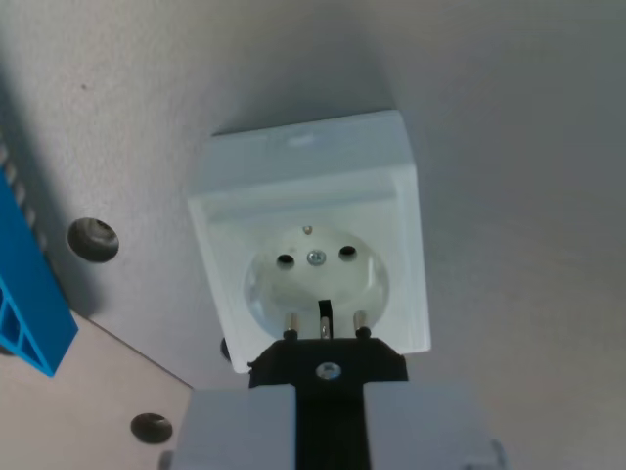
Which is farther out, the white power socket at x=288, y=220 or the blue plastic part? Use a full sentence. In this photo, of the white power socket at x=288, y=220 and the blue plastic part, the more distant one is the blue plastic part.
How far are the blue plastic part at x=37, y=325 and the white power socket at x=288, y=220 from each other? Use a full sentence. The direct distance between the blue plastic part at x=37, y=325 and the white power socket at x=288, y=220 works out to 3.9 inches.
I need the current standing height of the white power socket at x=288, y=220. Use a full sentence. As it sits, the white power socket at x=288, y=220 is 1.9 inches tall.
